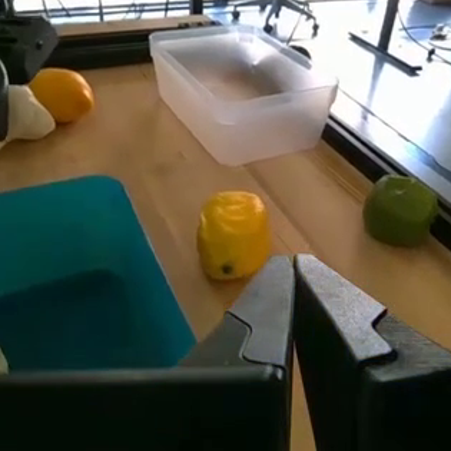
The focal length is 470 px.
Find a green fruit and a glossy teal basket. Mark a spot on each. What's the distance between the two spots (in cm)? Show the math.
Green fruit: at (400, 205), depth ≈ 32.8 cm
Glossy teal basket: at (25, 264), depth ≈ 27.3 cm
Difference across the image ≈ 24.1 cm
Depth difference = 32.8 − 27.3 = 5.5 cm
Total distance = √(difference across the image² + depth difference²) = √(24.1² + 5.5²) = 24.7 cm
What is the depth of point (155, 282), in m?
0.232
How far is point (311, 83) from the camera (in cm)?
45.5
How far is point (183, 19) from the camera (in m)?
0.706
